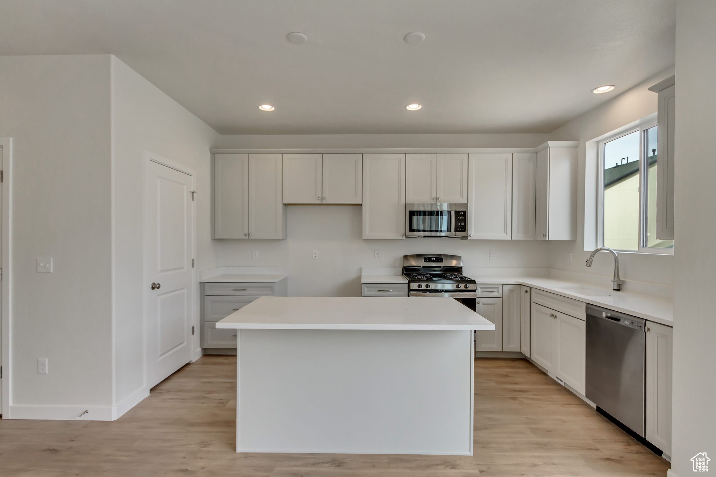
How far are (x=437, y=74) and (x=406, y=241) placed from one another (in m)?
2.15

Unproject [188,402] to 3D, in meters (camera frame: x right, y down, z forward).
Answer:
(-1.34, 1.29, 2.75)

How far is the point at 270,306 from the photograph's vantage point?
224 centimetres

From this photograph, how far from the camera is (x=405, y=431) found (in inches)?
81.8

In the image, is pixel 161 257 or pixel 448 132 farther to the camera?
pixel 448 132

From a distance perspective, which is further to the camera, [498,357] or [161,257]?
[498,357]

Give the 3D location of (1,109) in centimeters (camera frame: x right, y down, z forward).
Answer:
(-249, -90, 244)

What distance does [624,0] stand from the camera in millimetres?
1837

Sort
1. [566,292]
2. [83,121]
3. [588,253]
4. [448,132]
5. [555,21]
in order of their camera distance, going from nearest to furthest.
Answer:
1. [555,21]
2. [83,121]
3. [566,292]
4. [588,253]
5. [448,132]

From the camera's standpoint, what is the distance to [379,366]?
208 centimetres

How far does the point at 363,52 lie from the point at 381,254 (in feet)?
8.28

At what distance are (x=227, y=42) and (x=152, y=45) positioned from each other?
51cm

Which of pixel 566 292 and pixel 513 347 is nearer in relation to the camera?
pixel 566 292

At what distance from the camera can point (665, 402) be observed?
6.42 ft

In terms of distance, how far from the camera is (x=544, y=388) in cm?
305

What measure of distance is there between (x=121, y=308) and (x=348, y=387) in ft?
5.75

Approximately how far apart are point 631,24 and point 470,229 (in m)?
2.34

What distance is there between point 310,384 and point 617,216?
10.4 feet

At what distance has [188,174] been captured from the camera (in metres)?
3.55

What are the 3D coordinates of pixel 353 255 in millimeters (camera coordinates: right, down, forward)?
(-60, 212, 4414)

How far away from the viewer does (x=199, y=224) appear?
381cm

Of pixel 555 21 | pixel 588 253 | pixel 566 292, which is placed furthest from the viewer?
pixel 588 253

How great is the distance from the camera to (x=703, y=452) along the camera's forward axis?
1.62 meters
